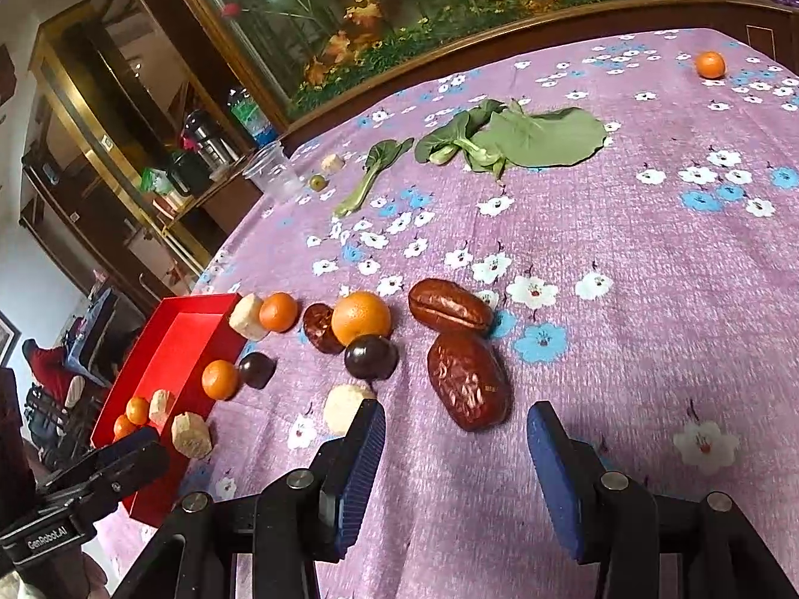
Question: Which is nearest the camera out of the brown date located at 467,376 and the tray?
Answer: the brown date

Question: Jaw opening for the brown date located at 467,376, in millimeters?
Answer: 30 millimetres

